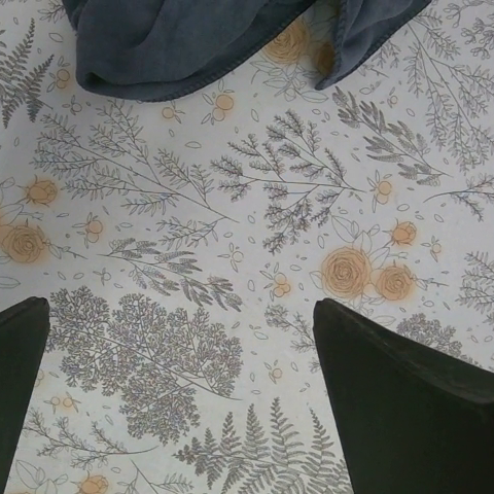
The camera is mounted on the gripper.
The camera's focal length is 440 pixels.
- gripper advance to level with the grey cloth @ (160, 46): 8.2 inches.
- sideways alignment to the grey cloth @ (160, 46): Left by 0.6 inches.
